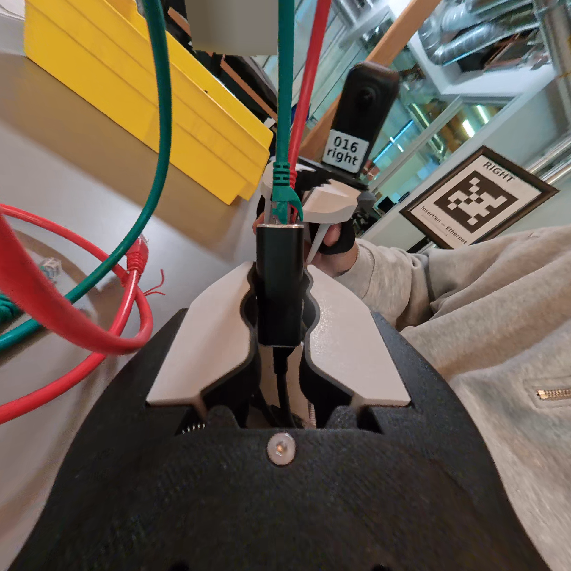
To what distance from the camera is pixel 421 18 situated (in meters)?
2.02

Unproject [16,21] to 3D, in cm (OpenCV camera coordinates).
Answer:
(-33.9, -33.3, 30.2)

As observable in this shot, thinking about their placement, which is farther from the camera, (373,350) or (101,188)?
(101,188)

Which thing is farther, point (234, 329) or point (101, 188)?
point (101, 188)

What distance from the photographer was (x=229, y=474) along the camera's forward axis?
4.6 centimetres

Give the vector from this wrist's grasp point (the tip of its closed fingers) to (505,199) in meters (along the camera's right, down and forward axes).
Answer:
(0.643, -0.241, 0.556)

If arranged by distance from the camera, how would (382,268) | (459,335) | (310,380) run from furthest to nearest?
(382,268) → (459,335) → (310,380)

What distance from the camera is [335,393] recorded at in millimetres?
67

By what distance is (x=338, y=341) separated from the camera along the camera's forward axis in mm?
80

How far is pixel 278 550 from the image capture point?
0.04 meters

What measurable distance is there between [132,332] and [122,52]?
1.023 ft

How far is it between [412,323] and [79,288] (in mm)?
405

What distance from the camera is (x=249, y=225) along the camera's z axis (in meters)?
0.38

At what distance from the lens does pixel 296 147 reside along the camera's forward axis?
0.396 feet

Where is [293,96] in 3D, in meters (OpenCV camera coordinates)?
(0.121, -2.689, 3.414)

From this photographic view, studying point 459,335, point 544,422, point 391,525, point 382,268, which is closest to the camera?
point 391,525

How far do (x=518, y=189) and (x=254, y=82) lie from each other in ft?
4.64

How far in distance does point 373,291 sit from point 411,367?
0.29 m

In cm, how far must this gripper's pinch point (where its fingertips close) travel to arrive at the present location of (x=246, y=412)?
10.7

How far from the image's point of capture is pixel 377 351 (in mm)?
76

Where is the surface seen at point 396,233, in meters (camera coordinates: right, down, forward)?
(1.411, -0.654, 3.034)

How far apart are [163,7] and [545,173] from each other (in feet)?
11.18

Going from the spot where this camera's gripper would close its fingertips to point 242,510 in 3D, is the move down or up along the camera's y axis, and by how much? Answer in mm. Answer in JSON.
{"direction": "down", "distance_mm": 49}

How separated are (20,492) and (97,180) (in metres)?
0.23

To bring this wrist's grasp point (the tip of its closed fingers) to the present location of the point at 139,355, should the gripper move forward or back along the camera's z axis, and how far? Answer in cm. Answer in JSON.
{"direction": "back", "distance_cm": 6.9}

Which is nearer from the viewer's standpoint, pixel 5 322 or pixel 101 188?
pixel 5 322

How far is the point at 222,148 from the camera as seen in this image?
1.047ft
